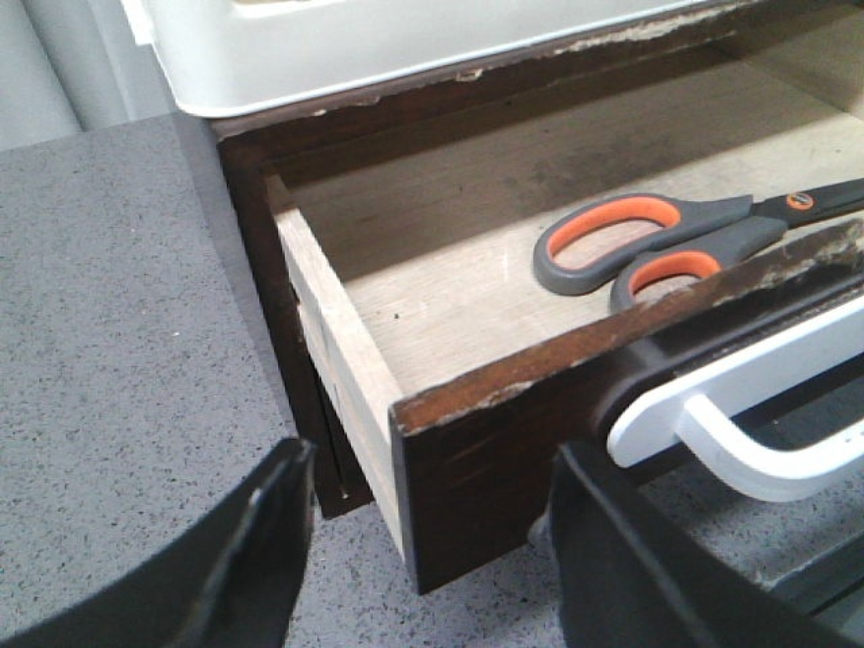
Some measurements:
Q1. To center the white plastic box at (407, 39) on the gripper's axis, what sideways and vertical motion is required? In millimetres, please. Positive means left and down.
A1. 6, -74

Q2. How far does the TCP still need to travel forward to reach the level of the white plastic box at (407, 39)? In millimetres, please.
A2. 124

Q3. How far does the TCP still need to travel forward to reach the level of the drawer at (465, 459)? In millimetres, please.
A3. 30

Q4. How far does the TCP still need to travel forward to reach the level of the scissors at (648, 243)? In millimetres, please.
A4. 170

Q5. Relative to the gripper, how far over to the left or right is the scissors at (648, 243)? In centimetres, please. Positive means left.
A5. -9.3

